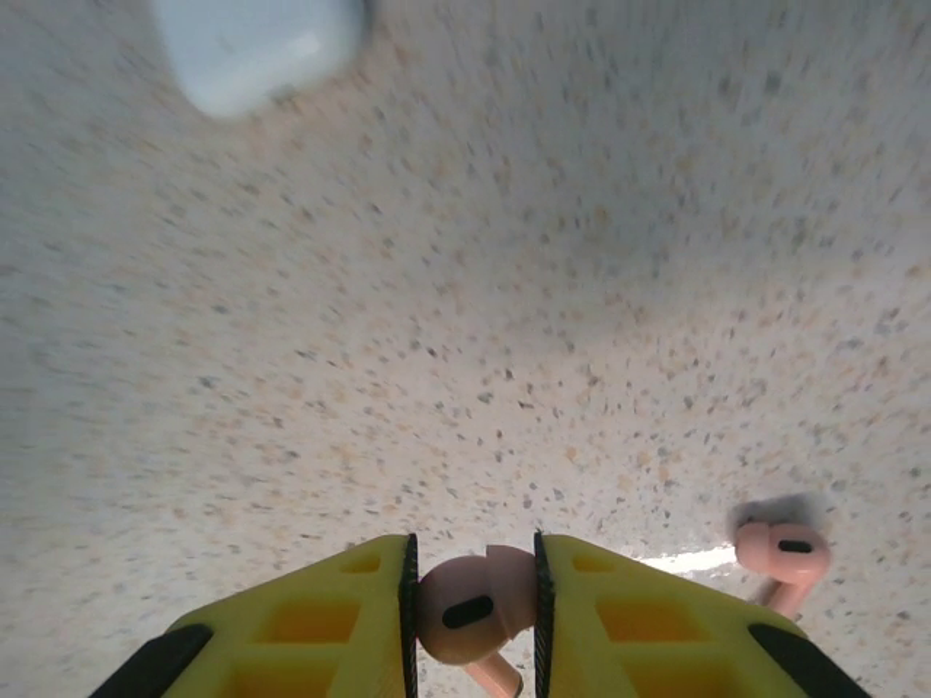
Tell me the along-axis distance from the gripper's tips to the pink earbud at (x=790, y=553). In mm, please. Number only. 39
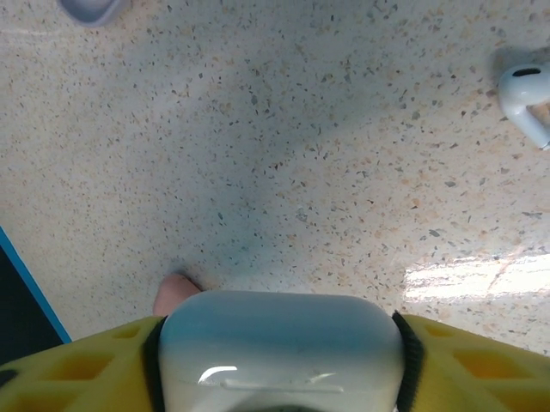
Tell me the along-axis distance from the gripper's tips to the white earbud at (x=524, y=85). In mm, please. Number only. 55
